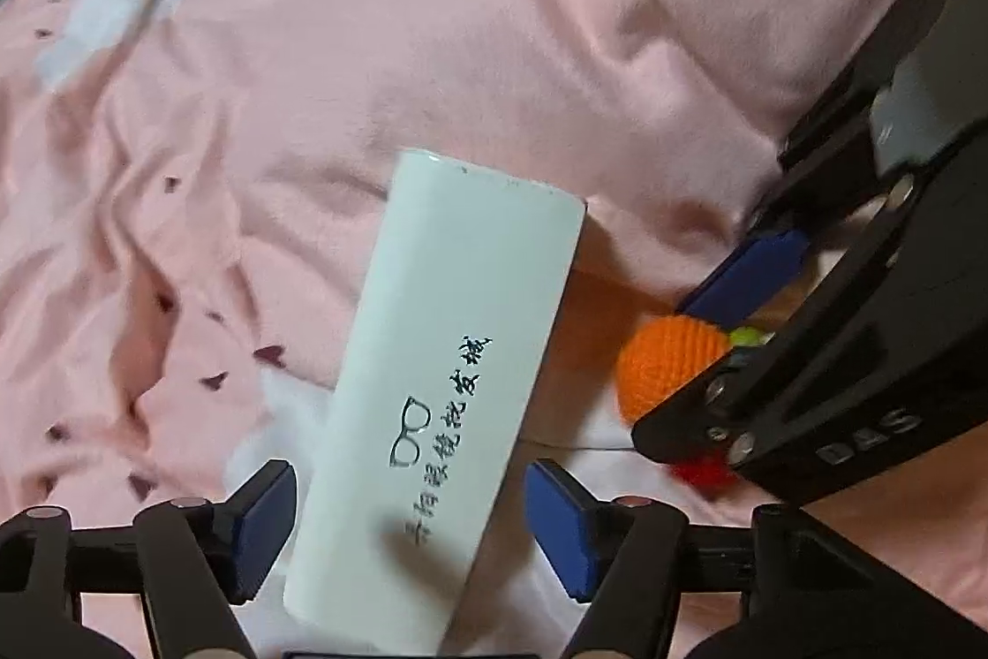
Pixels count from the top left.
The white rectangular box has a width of 4.8cm.
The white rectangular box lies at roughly 16.1cm from the camera.
